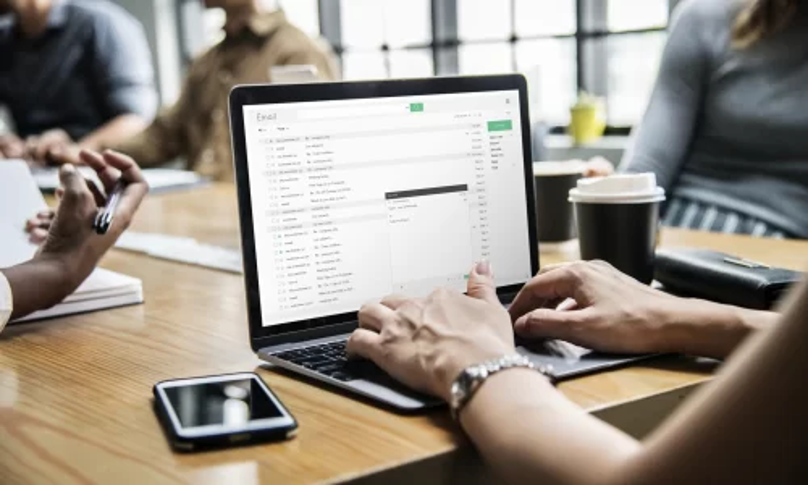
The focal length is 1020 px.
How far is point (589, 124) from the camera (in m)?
3.328
